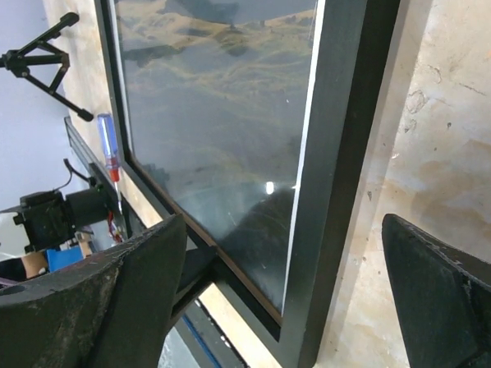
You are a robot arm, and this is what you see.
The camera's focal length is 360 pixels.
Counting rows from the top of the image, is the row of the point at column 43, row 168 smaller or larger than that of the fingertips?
smaller
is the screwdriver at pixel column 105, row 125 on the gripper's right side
no
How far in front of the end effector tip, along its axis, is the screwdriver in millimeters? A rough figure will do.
291
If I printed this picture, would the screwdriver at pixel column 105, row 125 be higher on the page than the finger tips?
yes
